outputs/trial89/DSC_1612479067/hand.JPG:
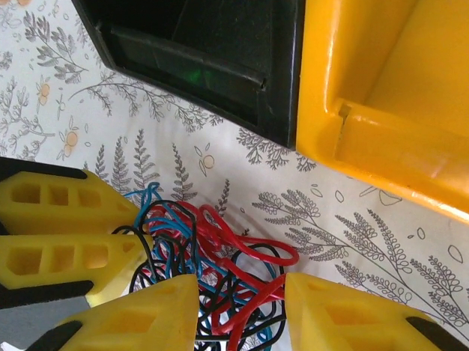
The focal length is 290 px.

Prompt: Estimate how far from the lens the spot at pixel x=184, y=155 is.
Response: about 0.173 meters

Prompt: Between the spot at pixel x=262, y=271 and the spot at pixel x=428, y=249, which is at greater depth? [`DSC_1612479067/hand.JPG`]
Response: the spot at pixel x=262, y=271

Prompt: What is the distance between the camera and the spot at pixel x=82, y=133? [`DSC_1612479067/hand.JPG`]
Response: about 0.218 meters

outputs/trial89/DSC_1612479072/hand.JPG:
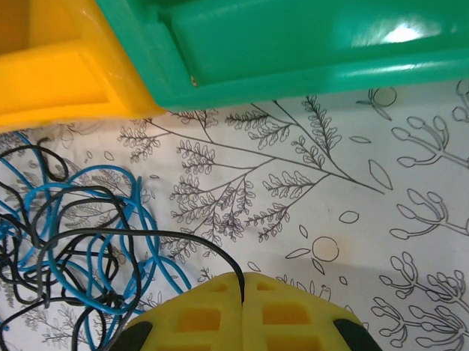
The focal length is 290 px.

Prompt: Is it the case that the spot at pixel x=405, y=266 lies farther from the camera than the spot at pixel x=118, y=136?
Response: no

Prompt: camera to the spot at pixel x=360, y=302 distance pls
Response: about 0.096 meters

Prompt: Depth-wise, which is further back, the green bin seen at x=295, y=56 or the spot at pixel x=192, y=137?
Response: the spot at pixel x=192, y=137

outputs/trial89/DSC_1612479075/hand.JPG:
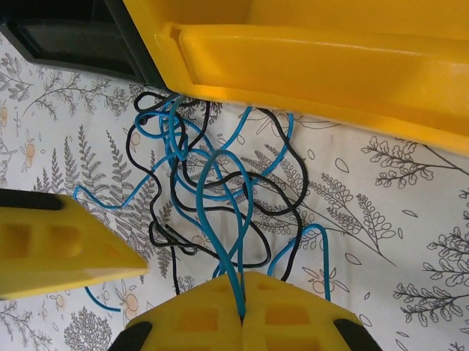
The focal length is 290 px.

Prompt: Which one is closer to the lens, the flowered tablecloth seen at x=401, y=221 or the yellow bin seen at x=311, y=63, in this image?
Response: the yellow bin

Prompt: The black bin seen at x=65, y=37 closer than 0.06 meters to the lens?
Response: no

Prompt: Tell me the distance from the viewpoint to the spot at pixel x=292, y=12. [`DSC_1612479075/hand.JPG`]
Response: about 0.120 meters

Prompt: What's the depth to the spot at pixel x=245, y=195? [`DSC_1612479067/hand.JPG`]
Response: about 0.153 meters

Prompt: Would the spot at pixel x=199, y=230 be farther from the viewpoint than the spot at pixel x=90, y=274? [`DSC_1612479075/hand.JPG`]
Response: yes

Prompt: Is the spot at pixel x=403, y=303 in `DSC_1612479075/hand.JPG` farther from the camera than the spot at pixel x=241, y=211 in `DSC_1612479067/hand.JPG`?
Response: no

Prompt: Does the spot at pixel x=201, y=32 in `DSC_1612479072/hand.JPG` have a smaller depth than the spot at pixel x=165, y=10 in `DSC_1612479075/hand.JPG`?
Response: yes

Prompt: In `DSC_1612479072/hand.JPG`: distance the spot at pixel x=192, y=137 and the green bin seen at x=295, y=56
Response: about 0.064 meters

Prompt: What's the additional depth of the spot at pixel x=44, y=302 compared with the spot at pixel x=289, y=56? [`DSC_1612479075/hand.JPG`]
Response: about 0.152 meters

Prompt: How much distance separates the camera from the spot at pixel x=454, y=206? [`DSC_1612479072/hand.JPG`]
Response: about 0.086 meters

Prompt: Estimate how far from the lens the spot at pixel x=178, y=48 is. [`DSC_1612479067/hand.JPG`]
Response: about 0.122 meters

